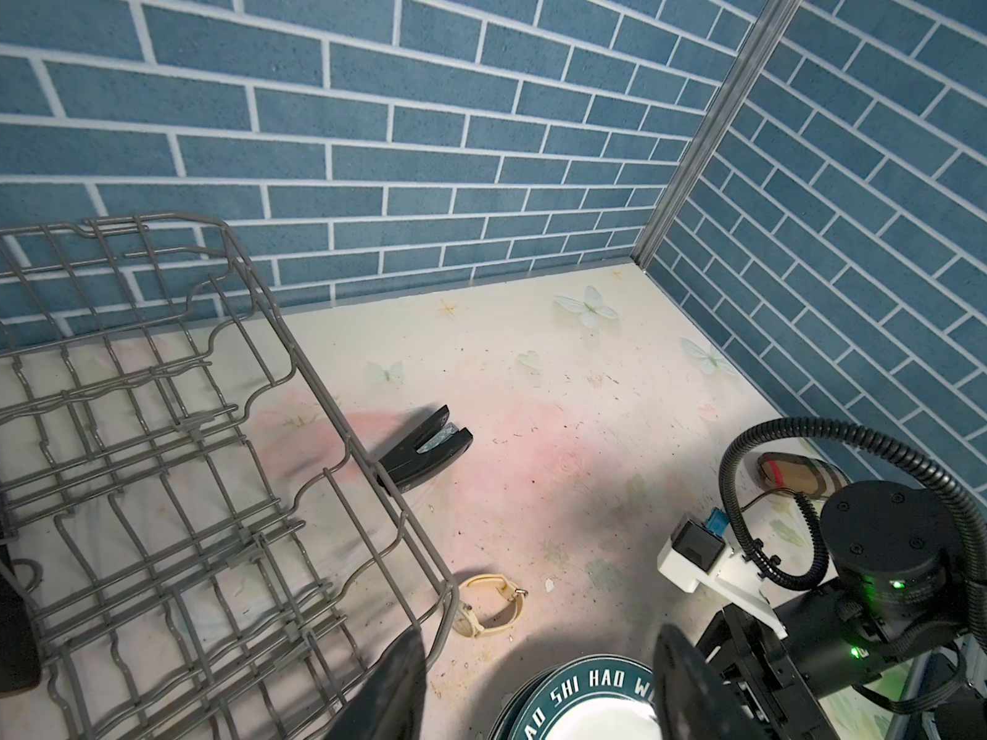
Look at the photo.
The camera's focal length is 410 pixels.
Input: gripper to the plate located at column 592, row 702 move?? left right up down fwd back
[a] left by 4.1 cm, up by 25.8 cm and forward by 12.6 cm
[b] left by 4.1 cm, down by 25.8 cm and forward by 12.6 cm
[c] right by 4.1 cm, up by 25.8 cm and forward by 12.6 cm
[d] right by 4.1 cm, down by 25.8 cm and forward by 12.6 cm
Output: [d] right by 4.1 cm, down by 25.8 cm and forward by 12.6 cm
Input: Please estimate how far the black stapler located at column 415, row 460 lies ahead of the gripper tips along its pointing axis.
[a] 116.9 cm
[b] 43.7 cm
[c] 26.7 cm
[d] 71.4 cm
Output: [c] 26.7 cm
Input: Looking down from my wrist, is the black stapler located at column 415, row 460 off to my left?
[a] No
[b] Yes
Output: [b] Yes
